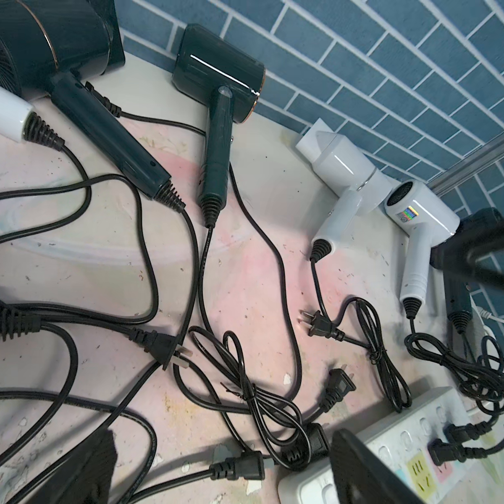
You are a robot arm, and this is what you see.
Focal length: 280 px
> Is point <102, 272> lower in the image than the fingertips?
No.
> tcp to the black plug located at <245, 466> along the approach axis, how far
Looks like 6.7 centimetres.
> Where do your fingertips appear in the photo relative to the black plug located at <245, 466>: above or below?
In the photo, the fingertips are above the black plug located at <245, 466>.
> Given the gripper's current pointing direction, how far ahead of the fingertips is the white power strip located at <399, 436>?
Around 12.4 centimetres to go.
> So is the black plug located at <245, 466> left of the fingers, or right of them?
Confirmed: right.
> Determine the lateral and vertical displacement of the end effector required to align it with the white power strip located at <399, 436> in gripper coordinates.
The gripper should go 18.1 centimetres to the right and 18.5 centimetres down.
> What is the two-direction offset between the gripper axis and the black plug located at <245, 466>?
The in-plane displacement from the gripper axis to the black plug located at <245, 466> amounts to 1.7 centimetres to the right and 13.4 centimetres down.
